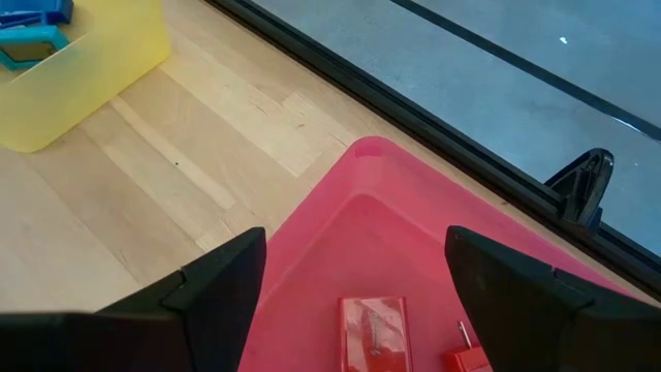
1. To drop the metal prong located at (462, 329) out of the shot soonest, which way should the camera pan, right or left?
Left.
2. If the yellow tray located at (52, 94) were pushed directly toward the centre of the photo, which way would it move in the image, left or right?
Right.
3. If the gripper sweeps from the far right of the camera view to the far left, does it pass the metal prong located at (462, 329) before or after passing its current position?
Before.
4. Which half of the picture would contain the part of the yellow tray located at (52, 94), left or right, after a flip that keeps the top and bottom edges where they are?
Right.
